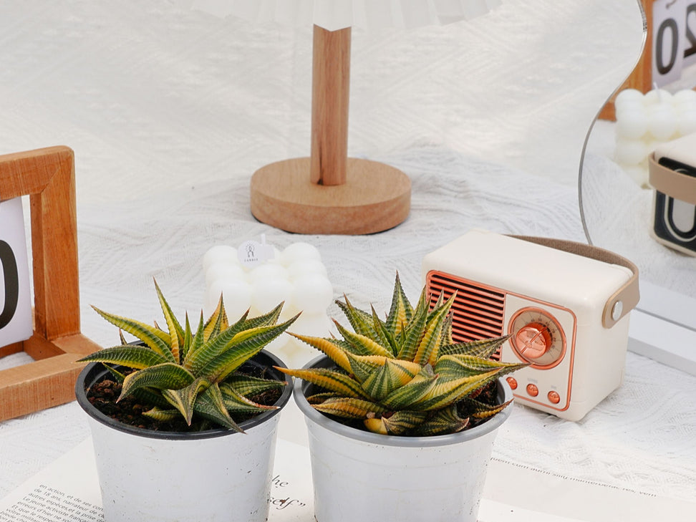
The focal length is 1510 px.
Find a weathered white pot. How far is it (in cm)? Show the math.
Pixel: (184, 483)
Endpoints: (97, 474), (269, 491)
Size in pixels = √((269 − 97)² + (491 − 474)²) = 173 px
True size ≈ 6.5 cm
Distance = focal length × true size / size in pixels = 1510 × 6.5 / 173 = 56.7 cm
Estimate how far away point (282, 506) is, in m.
0.63
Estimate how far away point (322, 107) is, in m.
0.90
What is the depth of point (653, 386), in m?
0.74
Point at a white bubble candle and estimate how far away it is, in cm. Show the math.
Pixel: (272, 288)
Endpoints: (206, 253), (332, 327)
Size in pixels = √((332 − 206)² + (327 − 253)²) = 146 px
True size ≈ 7.0 cm
Distance = focal length × true size / size in pixels = 1510 × 7.0 / 146 = 72.4 cm
